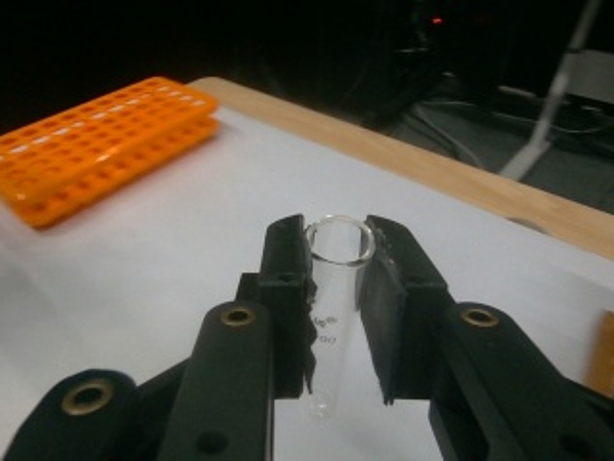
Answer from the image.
Operator: Which of the uncapped test tube at pixel 332,308 and the spot at 584,231 is at the greater distance from the camera?
Robot: spot at 584,231
Operator: Which of the spot at 453,87 and the spot at 382,360 is at the greater distance from the camera?
Robot: spot at 453,87
Operator: Which of the spot at 355,164 and the spot at 248,258 is at the greater distance from the camera?
Robot: spot at 355,164
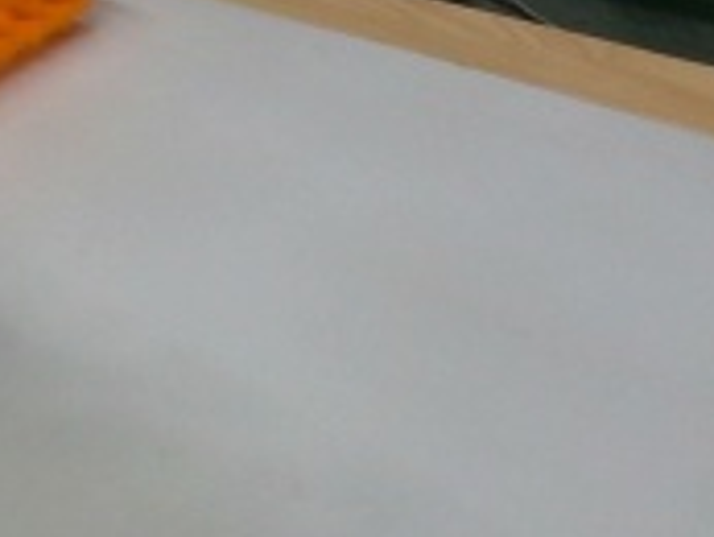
Operator: Which of the spot at 35,167 and the spot at 534,472 is at the greater distance from the camera?
Robot: spot at 35,167
Operator: Which of the spot at 121,266 and the spot at 447,468 is at the greater distance from the camera?
Robot: spot at 121,266
Operator: Which of the spot at 187,472 and the spot at 229,134 is at the greater distance from the camera?
Robot: spot at 229,134
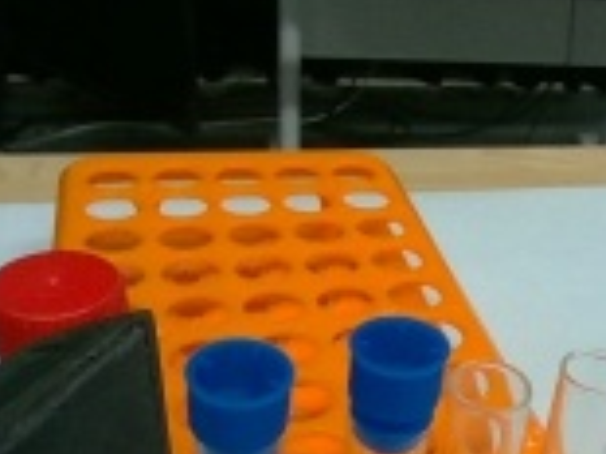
Operator: Which of the spot at 357,41 and the orange rack at pixel 263,236 is at the greater distance from the camera?
Robot: spot at 357,41
Operator: Which of the spot at 486,181 and the spot at 432,272 is at the greater distance from the camera?
Robot: spot at 486,181
Operator: Which of the spot at 342,377 and the spot at 193,72 is at the greater distance from the camera?
Robot: spot at 193,72
